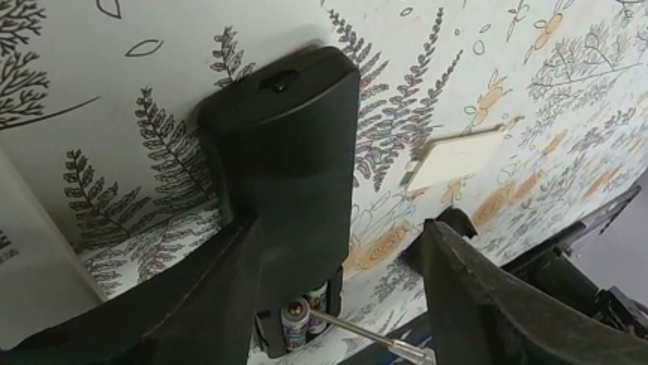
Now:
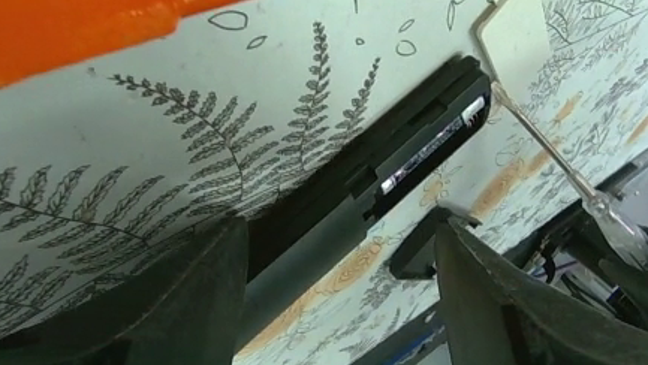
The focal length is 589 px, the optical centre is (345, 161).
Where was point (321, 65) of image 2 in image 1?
[431, 43]
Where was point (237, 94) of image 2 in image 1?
[381, 50]
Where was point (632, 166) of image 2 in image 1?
[581, 225]
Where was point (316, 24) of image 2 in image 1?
[440, 9]
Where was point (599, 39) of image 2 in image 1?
[588, 84]
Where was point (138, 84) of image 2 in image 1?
[338, 21]
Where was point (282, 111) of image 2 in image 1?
[398, 74]
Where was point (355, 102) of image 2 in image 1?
[437, 83]
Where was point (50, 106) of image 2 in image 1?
[292, 21]
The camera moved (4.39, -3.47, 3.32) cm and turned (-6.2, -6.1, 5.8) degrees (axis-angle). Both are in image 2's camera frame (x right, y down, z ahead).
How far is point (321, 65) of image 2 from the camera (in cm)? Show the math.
Match in image 1: (431, 43)
Lens distortion: small
With the camera's turn undone = (431, 43) rotated by (6.2, 6.1, -5.8) degrees = (483, -40)
Shift in x = 483 - 321 = 162 px
Pixels from centre = 483 - 345 = 138 px
Depth = (focal length * move right - pixels from centre * move ahead) / shift = (589 * 4.39 - 138 * 3.32) / 162 = (2585.71 - 458.16) / 162 = 2127.55 / 162 = 13.1 cm
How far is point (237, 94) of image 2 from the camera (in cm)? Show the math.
Match in image 1: (381, 50)
Lens distortion: small
With the camera's turn undone = (381, 50) rotated by (6.2, 6.1, -5.8) degrees = (431, -26)
Shift in x = 431 - 237 = 194 px
Pixels from centre = 431 - 345 = 86 px
Depth = (focal length * move right - pixels from centre * move ahead) / shift = (589 * 4.39 - 86 * 3.32) / 194 = (2585.71 - 285.52) / 194 = 2300.19 / 194 = 11.9 cm
